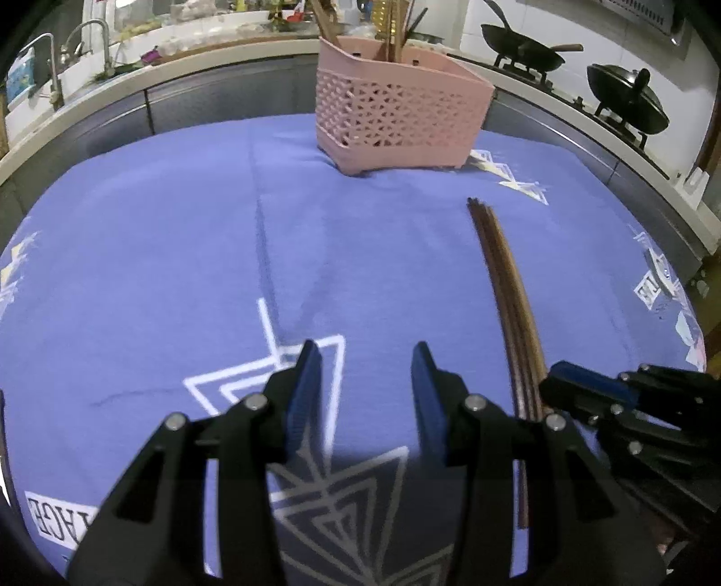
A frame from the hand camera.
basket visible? Yes
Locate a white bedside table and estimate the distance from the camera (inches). The camera can't see the white bedside table from here.
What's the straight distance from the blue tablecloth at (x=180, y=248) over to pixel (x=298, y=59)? Close to 25.9 inches.
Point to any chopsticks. (x=509, y=293)
